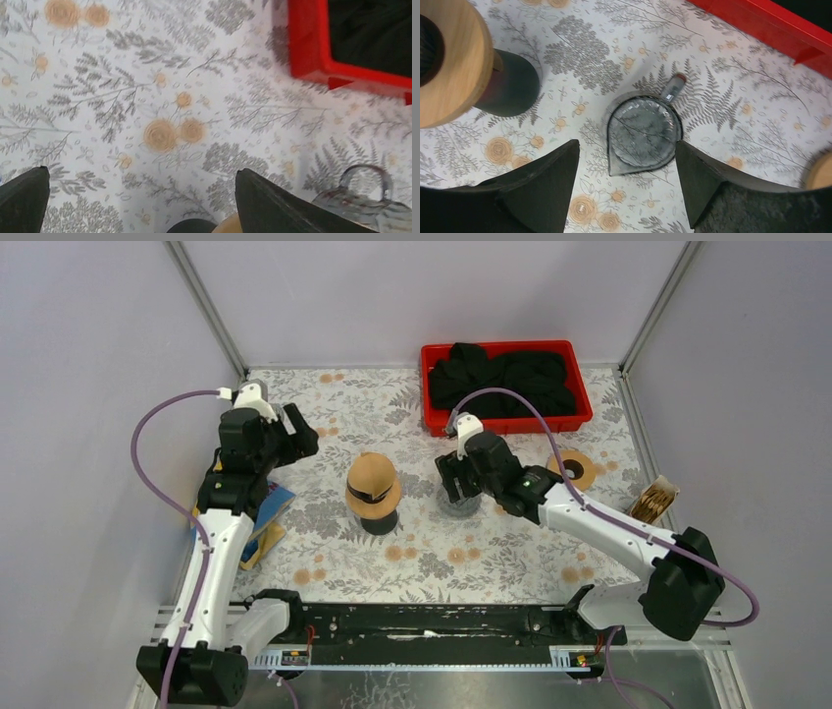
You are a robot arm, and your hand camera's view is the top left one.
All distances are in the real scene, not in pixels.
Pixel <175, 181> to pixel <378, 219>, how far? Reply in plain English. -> 21 cm
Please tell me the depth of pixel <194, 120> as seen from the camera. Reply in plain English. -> Looks like 44 cm.
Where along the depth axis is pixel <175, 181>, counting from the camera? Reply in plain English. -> 41 cm from the camera.
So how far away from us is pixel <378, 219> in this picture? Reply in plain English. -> The depth is 40 cm.
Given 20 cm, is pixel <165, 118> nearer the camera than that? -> No.
